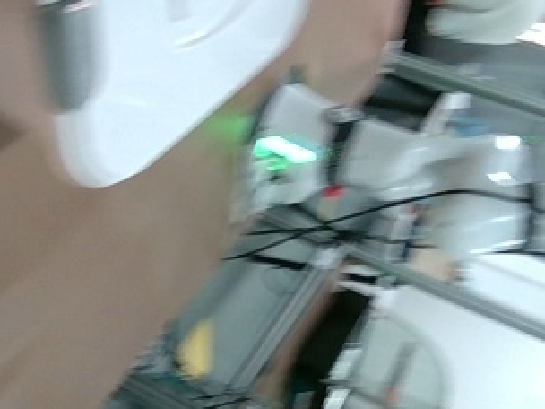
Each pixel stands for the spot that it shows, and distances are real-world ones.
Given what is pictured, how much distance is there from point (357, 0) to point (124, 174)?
0.99 meters

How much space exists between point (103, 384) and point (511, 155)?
69.3 cm

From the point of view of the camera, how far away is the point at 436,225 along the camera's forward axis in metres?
1.08

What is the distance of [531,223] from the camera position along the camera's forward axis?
41.21 inches

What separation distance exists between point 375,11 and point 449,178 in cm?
56.8

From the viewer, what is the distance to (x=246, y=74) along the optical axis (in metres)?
0.61

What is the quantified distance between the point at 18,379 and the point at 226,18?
0.46 m

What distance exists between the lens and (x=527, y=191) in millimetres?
1072

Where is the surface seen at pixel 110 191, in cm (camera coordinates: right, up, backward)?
(-18.5, 1.5, -77.9)

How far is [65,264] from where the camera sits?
2.444 ft

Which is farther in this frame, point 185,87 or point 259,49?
point 259,49

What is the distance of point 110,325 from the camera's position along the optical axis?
88.6cm

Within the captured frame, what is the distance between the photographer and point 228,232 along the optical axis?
1.17 meters

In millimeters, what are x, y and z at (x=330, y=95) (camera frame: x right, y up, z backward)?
(115, 218, -1421)

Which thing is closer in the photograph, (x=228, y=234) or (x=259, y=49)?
(x=259, y=49)

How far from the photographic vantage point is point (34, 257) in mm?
689

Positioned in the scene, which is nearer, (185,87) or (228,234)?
(185,87)

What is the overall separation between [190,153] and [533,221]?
0.51 m

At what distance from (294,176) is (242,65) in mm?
579

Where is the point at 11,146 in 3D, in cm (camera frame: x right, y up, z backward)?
(-23.2, 5.2, -60.4)

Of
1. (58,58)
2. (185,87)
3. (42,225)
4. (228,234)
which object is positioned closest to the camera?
(58,58)

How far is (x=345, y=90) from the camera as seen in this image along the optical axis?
150.1cm

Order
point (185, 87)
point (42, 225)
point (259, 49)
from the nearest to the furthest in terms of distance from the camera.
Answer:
point (185, 87) → point (259, 49) → point (42, 225)
